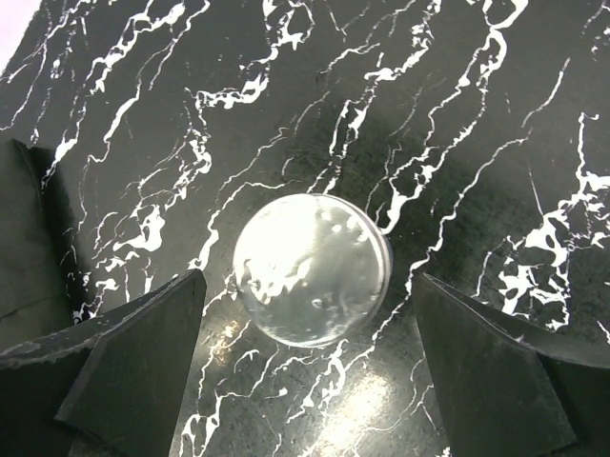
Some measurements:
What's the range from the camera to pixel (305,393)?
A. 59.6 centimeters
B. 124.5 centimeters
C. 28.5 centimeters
C
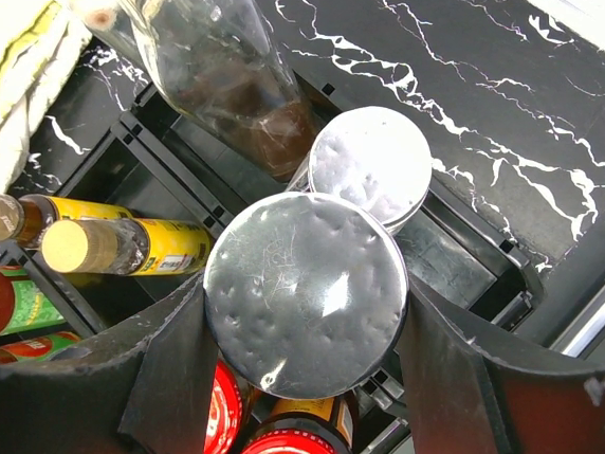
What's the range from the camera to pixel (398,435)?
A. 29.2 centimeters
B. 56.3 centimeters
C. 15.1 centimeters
A
